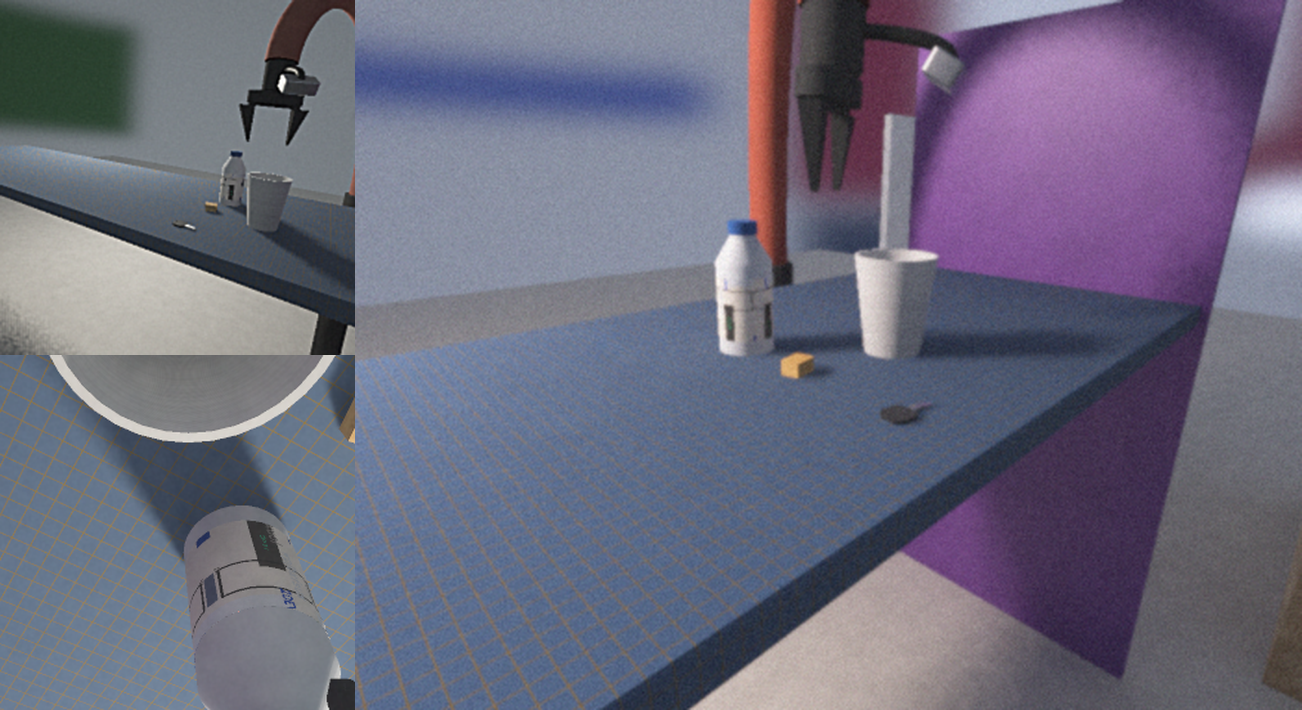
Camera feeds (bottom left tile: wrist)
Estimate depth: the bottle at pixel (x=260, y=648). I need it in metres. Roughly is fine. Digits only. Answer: 0.22
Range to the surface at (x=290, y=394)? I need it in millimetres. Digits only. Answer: 164
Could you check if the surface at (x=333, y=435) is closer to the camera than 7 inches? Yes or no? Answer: No
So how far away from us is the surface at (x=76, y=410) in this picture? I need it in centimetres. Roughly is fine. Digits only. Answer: 27
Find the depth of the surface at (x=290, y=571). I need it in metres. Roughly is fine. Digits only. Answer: 0.26
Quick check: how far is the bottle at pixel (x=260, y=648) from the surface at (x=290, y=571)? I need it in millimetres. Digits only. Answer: 52
